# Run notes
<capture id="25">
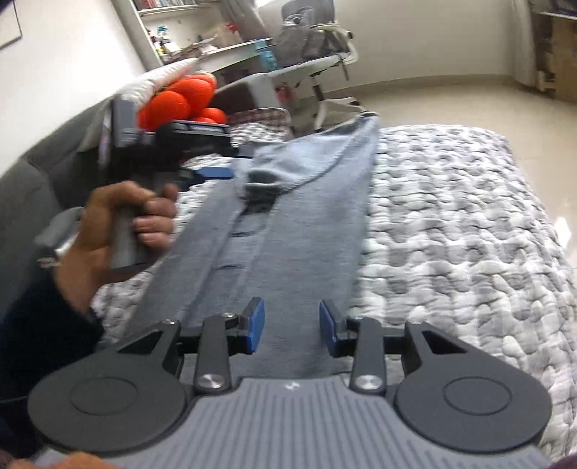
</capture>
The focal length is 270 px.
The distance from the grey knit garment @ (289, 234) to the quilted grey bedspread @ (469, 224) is 170 millimetres.
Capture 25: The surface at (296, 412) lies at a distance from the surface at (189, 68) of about 1060 millimetres.
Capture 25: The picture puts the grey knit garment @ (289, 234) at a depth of 258 millimetres.
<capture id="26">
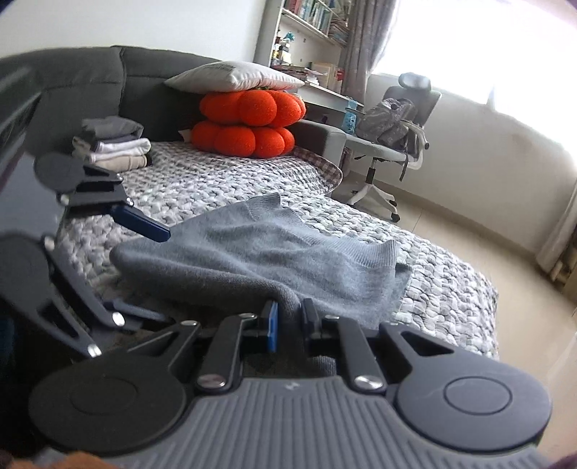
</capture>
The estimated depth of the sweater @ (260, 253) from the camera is 292 millimetres.
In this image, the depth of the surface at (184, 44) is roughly 1014 millimetres.
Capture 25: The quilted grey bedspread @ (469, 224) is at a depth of 197 millimetres.
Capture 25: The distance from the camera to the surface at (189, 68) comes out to 788 millimetres.
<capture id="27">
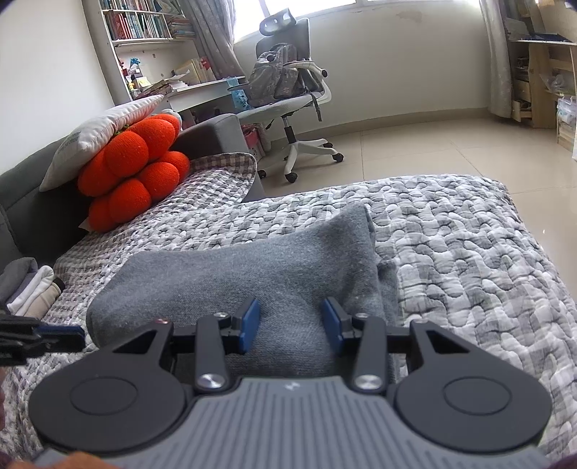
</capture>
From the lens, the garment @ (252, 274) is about 184 millimetres away.
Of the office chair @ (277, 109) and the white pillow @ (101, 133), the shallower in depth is the white pillow.
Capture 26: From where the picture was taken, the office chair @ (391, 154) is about 1508 millimetres away.
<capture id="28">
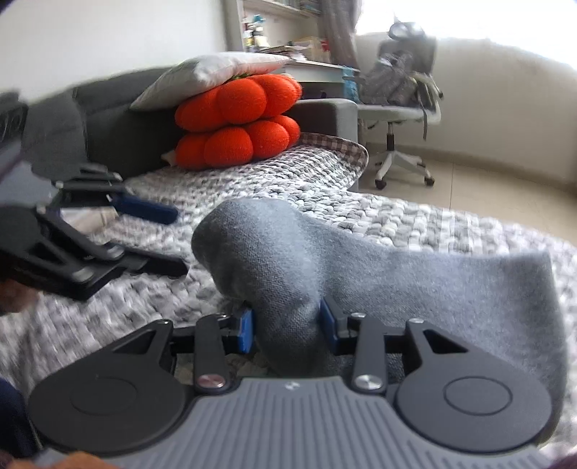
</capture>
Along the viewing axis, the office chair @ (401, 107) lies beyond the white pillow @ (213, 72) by 693 millimetres.
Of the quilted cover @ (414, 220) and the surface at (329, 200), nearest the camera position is the quilted cover @ (414, 220).
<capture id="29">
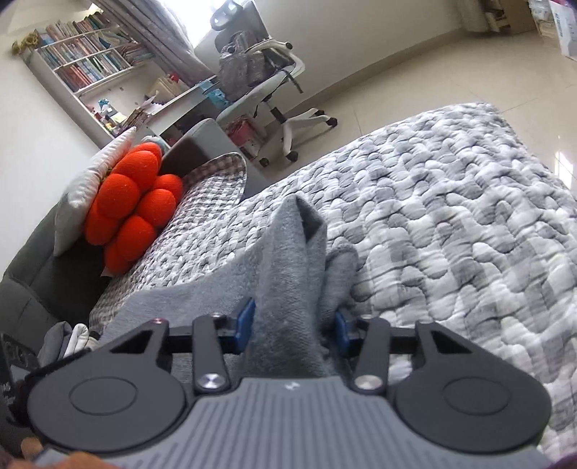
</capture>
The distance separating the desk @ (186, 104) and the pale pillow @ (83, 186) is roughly 1157 millimetres.
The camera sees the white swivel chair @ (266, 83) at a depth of 1267 millimetres.
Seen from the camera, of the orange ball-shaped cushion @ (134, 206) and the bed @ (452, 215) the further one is the orange ball-shaped cushion.
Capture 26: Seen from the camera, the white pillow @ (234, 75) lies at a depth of 699 millimetres.
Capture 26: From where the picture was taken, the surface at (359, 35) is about 1803 millimetres away.
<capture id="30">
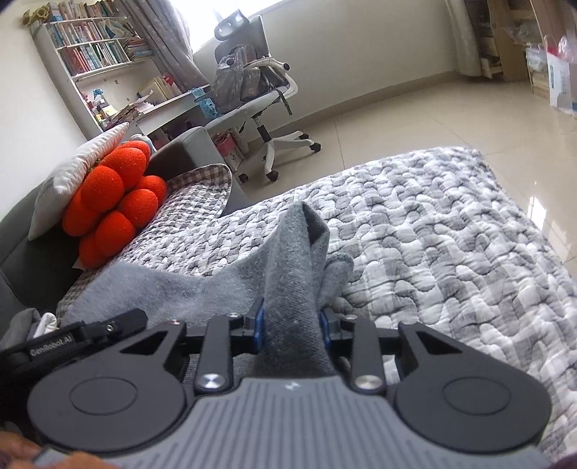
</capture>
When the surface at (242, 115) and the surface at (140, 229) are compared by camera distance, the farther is the surface at (242, 115).
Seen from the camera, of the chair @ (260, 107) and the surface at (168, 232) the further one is the chair @ (260, 107).
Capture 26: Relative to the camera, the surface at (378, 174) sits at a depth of 2357 millimetres.
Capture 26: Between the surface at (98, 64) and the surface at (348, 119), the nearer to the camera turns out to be the surface at (98, 64).
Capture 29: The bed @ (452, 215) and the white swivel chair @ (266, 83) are 1407 millimetres apart.
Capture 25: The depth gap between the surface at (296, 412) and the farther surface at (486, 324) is 86 millimetres.
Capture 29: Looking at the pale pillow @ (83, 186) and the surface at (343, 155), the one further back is the pale pillow @ (83, 186).
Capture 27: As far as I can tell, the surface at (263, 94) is 1439 millimetres from the camera.
